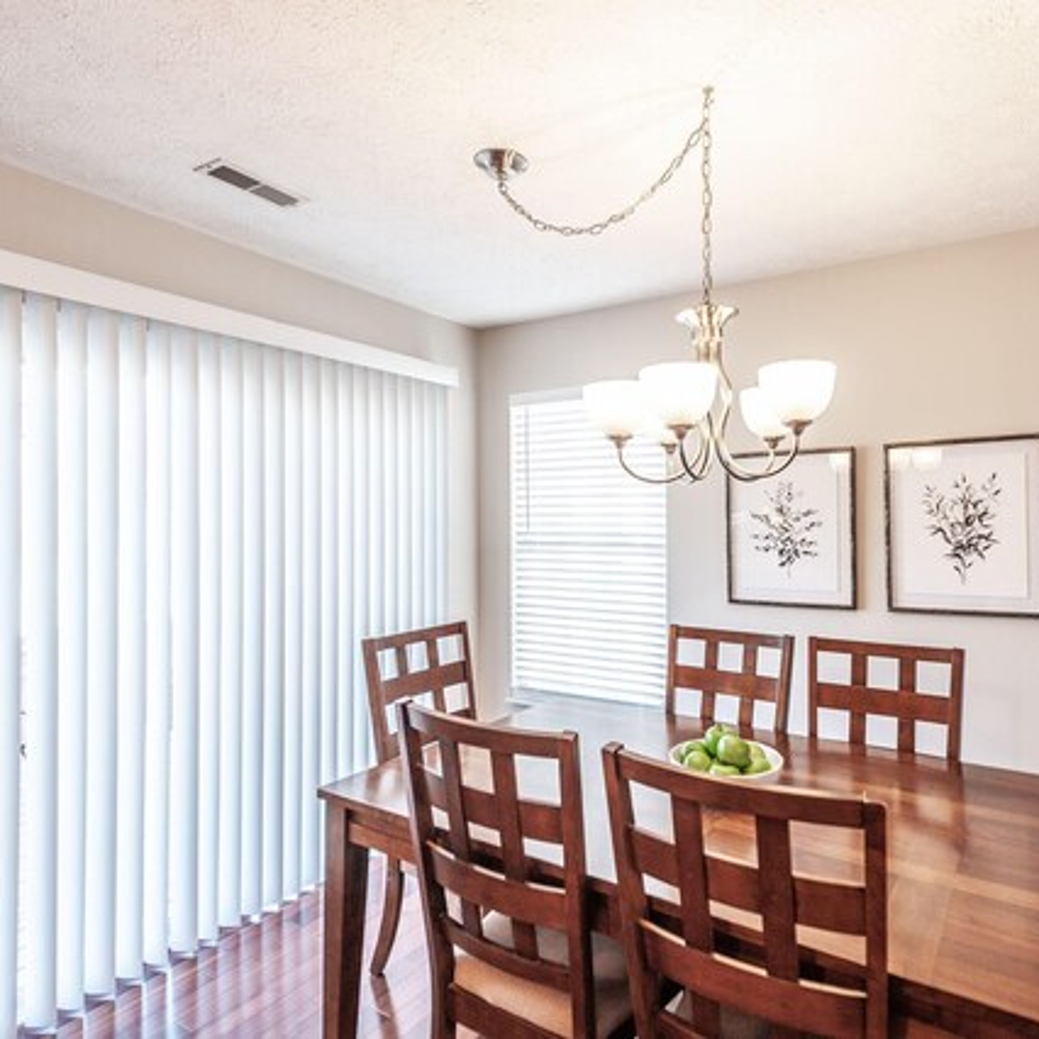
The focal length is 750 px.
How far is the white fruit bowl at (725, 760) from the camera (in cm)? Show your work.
Opposite edges: (670, 754), (783, 759)
Actual span ≈ 30.4 cm
Span in pixels = √((783 − 670)² + (759 − 754)²) = 113 px
Distance from the camera = focal length × actual span / span in pixels = 750 × 30.4 / 113 = 201.8 cm
